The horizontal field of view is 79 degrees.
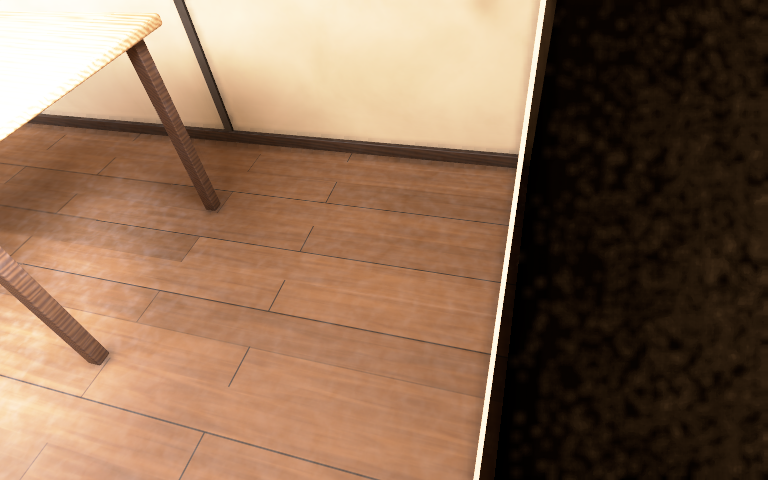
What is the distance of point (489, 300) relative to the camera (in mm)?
1536

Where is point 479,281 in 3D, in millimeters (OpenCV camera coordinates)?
(328, 142, 1594)

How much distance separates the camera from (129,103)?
2.369 m

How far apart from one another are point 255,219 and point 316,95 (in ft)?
1.975

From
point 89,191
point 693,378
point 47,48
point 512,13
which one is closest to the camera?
point 693,378

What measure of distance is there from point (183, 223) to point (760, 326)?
207.1cm

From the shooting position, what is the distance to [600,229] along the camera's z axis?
0.867 feet

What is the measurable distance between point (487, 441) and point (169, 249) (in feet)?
4.521

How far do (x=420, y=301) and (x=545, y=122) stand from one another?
0.716 metres

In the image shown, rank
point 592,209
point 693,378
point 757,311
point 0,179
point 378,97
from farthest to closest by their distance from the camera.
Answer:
point 0,179 > point 378,97 > point 592,209 > point 693,378 > point 757,311

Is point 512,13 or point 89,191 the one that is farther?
point 89,191

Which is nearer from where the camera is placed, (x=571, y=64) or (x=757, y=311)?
(x=757, y=311)

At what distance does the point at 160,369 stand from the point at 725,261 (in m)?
1.629

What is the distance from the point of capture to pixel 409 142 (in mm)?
2067

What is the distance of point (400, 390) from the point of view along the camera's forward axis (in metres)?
1.351

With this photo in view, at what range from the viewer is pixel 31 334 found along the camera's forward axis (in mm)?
1621

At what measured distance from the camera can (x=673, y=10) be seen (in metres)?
0.181

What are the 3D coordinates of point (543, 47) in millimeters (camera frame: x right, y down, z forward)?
(555, -670, 1618)

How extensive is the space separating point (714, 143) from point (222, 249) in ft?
6.046

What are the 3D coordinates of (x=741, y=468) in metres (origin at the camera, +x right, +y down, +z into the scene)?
(0.070, 0.045, 0.091)

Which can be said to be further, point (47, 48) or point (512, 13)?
point (512, 13)

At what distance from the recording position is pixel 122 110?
2.420 meters

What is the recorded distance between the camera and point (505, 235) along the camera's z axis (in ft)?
5.670
